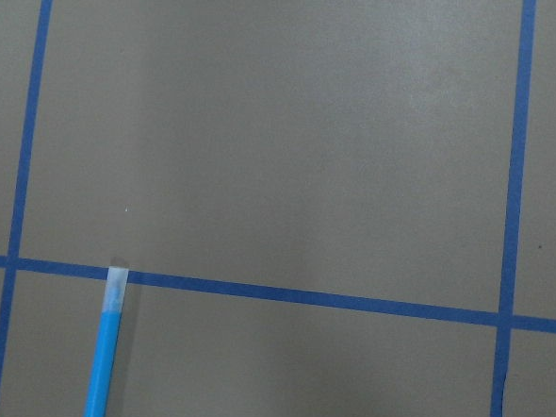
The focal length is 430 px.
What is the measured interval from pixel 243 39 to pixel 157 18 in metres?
0.077

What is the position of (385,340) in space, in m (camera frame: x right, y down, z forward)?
(0.081, 0.099, 0.328)

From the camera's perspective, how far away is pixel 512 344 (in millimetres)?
319

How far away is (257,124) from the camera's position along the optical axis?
0.351m

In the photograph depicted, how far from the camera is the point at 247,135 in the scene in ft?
1.151

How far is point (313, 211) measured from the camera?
341mm

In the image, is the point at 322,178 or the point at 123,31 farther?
the point at 123,31

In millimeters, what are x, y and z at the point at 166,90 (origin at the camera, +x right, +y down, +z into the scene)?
(-93, -98, 361)

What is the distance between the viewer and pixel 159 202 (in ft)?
1.158

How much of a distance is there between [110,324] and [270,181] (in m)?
0.167

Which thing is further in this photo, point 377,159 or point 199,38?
point 199,38

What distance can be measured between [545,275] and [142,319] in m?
0.309

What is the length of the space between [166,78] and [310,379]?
0.877 ft

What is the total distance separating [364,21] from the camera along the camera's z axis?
1.146 ft

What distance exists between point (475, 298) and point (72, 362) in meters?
0.319

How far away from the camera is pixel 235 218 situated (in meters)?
0.346

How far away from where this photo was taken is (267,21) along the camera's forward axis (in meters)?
0.357

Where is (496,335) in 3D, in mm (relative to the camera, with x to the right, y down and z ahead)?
(161, 94, 321)

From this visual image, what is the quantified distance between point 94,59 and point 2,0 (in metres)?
0.106

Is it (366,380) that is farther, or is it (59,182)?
(59,182)

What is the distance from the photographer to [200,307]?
0.343 m
